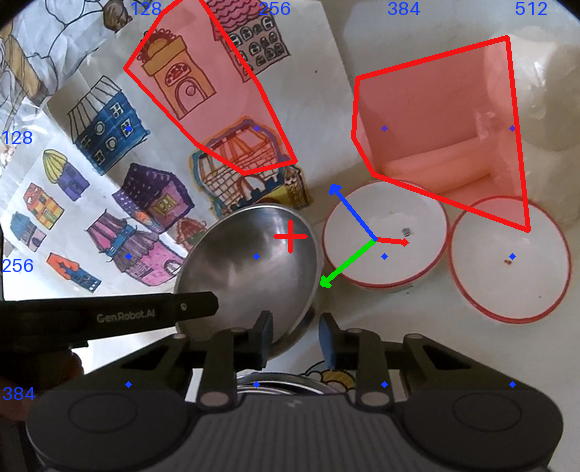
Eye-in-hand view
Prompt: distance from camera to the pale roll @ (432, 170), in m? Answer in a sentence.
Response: The depth at the pale roll @ (432, 170) is 0.203 meters.

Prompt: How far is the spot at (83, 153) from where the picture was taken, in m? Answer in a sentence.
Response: The distance between the camera and the spot at (83, 153) comes out to 0.160 meters.

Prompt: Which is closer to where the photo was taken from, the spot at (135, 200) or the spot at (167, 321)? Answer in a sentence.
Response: Between the spot at (135, 200) and the spot at (167, 321), the one more in the foreground is the spot at (167, 321).

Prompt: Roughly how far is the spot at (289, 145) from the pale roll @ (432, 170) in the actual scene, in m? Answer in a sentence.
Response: As the crow flies, the spot at (289, 145) to the pale roll @ (432, 170) is 0.120 meters.

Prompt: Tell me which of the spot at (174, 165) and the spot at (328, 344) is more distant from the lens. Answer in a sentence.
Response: Depth comparison of the spot at (174, 165) and the spot at (328, 344): the farther is the spot at (174, 165).

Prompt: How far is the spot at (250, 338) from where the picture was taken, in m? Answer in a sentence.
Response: From where the picture was taken, the spot at (250, 338) is about 0.096 meters away.

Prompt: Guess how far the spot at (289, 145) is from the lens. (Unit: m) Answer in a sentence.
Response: Relative to the camera, the spot at (289, 145) sits at a depth of 0.201 meters.

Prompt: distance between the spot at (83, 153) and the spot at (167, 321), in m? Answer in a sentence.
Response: The spot at (83, 153) and the spot at (167, 321) are 0.148 meters apart.

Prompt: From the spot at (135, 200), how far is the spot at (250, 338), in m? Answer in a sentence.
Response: Measured in 3D, the distance from the spot at (135, 200) to the spot at (250, 338) is 0.173 meters.

